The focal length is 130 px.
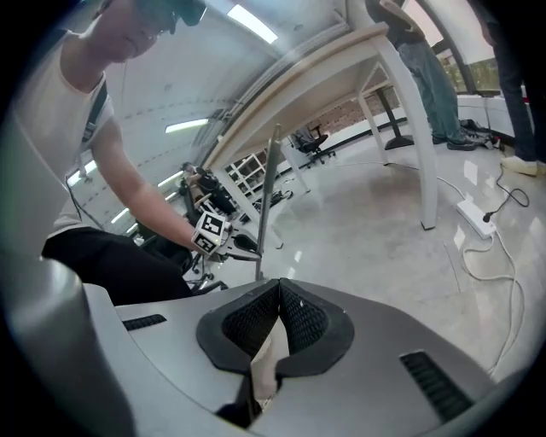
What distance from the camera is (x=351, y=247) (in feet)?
1.395

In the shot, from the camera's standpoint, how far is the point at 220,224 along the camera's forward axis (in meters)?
0.331

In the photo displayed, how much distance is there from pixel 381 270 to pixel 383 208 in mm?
309

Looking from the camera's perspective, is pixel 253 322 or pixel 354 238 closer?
pixel 253 322

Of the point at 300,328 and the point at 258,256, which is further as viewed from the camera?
the point at 258,256

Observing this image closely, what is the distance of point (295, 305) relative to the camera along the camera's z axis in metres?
0.075

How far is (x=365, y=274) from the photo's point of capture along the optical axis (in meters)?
0.310

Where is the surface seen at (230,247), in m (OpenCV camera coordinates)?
(-0.124, 0.087, 0.339)

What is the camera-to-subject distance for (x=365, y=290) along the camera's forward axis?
273 millimetres

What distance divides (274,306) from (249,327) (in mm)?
29

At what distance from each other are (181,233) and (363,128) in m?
3.255

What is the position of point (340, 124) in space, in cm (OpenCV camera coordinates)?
(138.9, -197.0, 222.5)

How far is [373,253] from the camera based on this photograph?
344 mm

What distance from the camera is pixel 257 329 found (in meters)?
0.070

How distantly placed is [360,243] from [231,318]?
1.587 feet

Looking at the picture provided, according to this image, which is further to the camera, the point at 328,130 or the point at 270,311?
the point at 328,130

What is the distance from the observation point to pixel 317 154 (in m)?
2.362

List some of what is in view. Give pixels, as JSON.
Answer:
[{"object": "handle", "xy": [267, 196]}]
